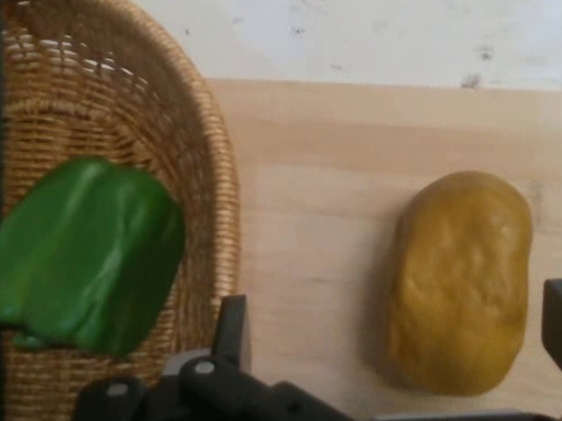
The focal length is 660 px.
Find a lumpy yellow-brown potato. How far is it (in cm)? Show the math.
Pixel: (459, 285)
Endpoints: (447, 395), (458, 172)
Apparent span = √((458 − 447)² + (395 − 172)²) = 223 px
Physical span ≈ 9.4 cm
Distance from the camera = focal length × physical span ÷ apparent span = 660 × 9.4 ÷ 223 = 27.8 cm
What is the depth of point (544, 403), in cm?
30.6
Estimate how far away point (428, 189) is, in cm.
29.1
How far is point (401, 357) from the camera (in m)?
0.273
